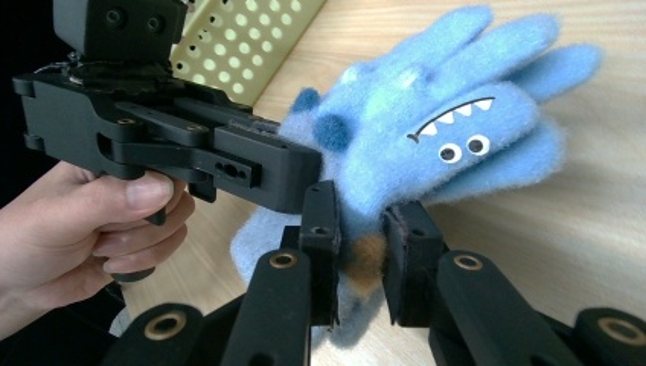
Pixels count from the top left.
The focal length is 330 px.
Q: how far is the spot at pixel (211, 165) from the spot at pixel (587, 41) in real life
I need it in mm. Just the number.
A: 169
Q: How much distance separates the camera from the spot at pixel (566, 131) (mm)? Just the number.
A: 135
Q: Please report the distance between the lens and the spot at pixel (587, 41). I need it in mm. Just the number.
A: 145
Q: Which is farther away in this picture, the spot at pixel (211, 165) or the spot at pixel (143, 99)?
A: spot at pixel (143, 99)
